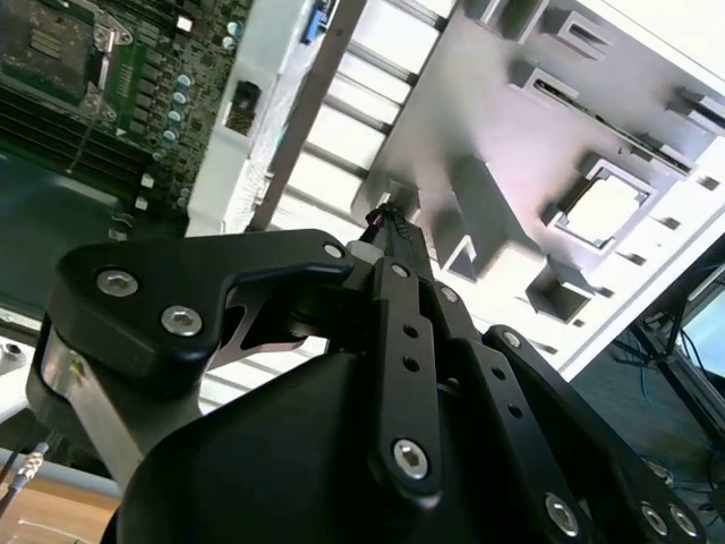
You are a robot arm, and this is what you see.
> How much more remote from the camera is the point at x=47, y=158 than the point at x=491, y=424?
With the point at x=491, y=424 set to zero depth, the point at x=47, y=158 sits at 256 mm.
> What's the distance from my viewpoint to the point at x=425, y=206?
The point at x=425, y=206 sits 369 mm from the camera.
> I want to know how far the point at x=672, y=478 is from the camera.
Relative to the camera, the point at x=672, y=478 sits at a depth of 1818 mm.
